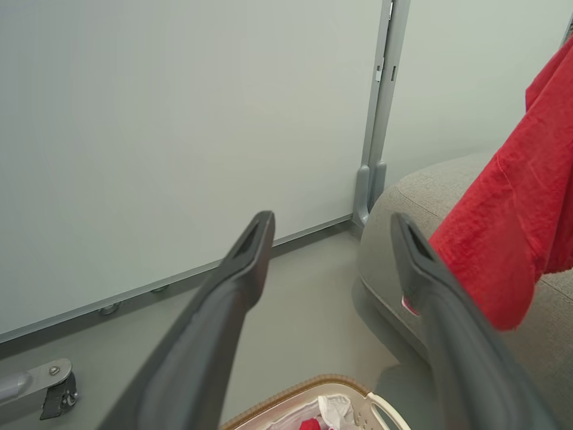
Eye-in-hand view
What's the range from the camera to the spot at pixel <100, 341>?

0.635 m

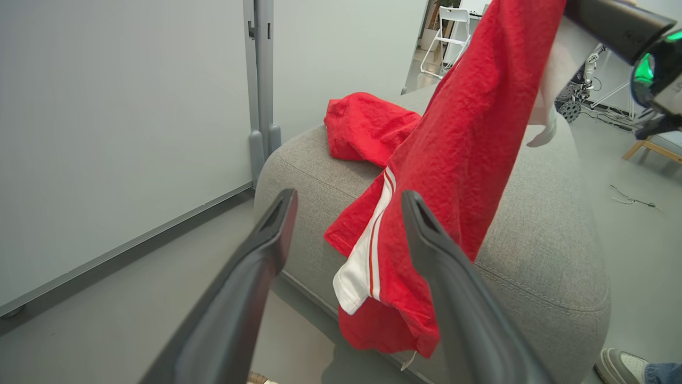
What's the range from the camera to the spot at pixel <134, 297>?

0.519 m

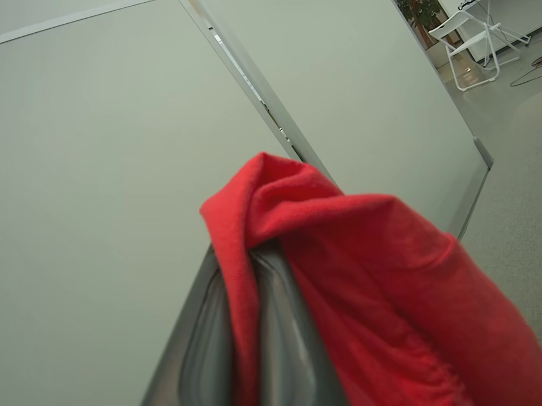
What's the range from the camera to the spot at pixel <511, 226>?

0.603 m

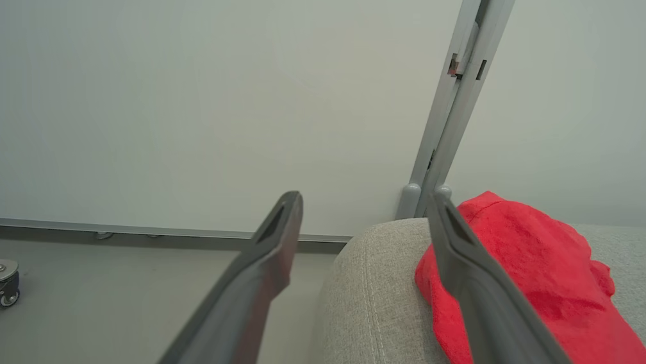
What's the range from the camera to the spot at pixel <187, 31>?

0.482 m

